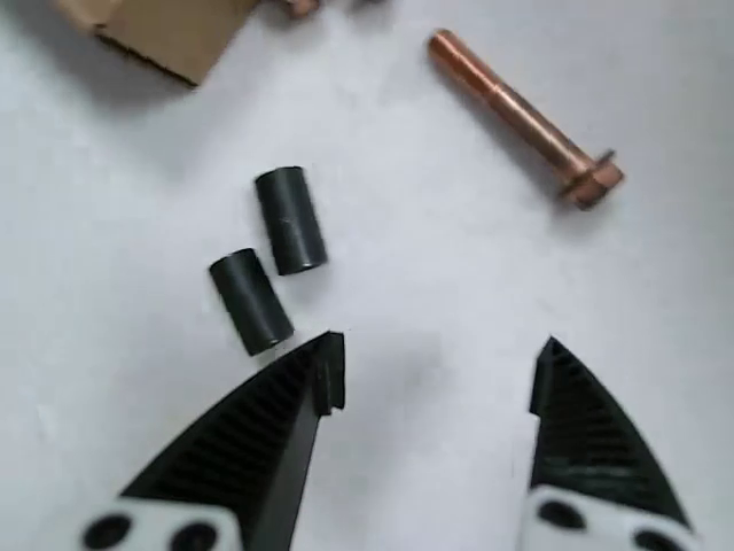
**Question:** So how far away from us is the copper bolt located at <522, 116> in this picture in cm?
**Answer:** 14.9 centimetres

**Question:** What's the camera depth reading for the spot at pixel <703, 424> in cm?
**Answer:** 15.4 centimetres

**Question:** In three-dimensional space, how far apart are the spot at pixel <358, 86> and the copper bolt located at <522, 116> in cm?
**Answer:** 5.2 centimetres

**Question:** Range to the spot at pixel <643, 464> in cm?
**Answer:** 8.4 centimetres

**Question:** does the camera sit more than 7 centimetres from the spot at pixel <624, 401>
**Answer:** yes

